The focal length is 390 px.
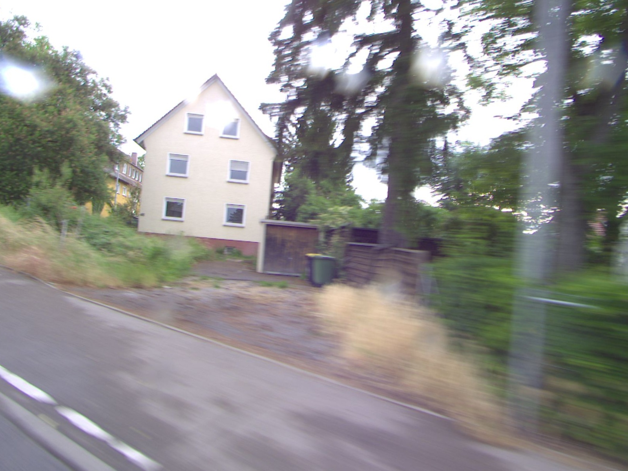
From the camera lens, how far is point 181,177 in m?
24.4

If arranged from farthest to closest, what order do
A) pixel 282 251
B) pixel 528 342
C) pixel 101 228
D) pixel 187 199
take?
pixel 187 199 > pixel 282 251 > pixel 101 228 > pixel 528 342

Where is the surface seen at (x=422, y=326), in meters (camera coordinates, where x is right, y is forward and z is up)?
(1.37, 4.95, -1.12)

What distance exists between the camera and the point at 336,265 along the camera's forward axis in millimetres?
13321

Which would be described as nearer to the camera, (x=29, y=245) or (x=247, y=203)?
(x=29, y=245)

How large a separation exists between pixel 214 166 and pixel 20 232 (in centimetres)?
1594

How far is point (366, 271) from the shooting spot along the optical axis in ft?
37.1

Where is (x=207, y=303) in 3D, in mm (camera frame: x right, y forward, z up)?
(-2367, 8482, -1450)

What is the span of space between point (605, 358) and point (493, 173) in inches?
288

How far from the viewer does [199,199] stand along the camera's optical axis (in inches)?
963

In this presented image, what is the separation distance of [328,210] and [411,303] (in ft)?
42.6

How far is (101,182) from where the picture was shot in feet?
59.5

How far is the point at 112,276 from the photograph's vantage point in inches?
349

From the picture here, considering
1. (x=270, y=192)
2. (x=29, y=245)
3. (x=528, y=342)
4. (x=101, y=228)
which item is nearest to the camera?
(x=528, y=342)

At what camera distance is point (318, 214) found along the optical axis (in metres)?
18.9

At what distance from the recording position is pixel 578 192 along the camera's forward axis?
793 centimetres

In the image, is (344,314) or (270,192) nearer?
(344,314)

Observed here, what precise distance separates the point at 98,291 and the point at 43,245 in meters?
2.22

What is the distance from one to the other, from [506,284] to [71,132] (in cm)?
1744

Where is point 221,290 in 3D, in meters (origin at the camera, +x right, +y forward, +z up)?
(-2.62, 10.82, -1.49)

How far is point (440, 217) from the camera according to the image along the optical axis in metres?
16.3

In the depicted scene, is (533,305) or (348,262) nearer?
(533,305)

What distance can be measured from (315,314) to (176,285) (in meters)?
4.77
